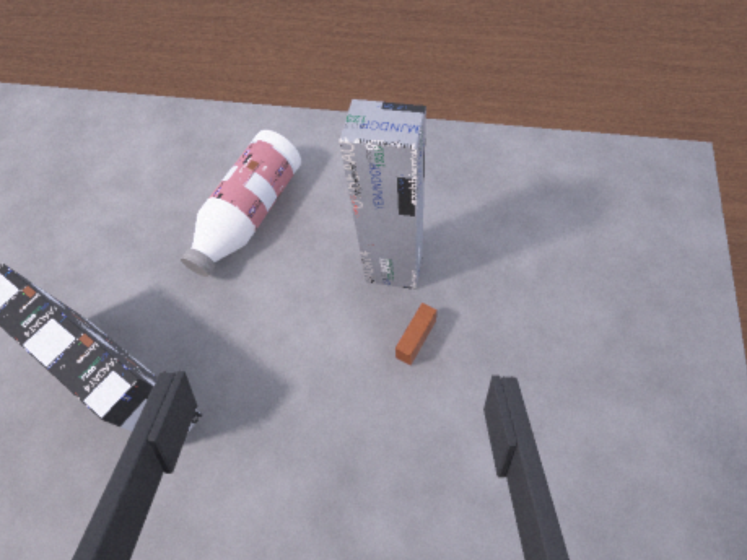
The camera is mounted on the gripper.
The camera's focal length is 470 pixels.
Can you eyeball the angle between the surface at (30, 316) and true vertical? 90°
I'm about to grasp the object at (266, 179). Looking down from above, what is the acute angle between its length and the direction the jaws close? 65°
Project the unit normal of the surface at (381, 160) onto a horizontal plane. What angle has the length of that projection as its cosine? 0°
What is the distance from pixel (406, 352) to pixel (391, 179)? 15.3 centimeters
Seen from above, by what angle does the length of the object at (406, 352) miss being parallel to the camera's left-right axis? 60°
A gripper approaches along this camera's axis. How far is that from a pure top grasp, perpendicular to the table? 29°
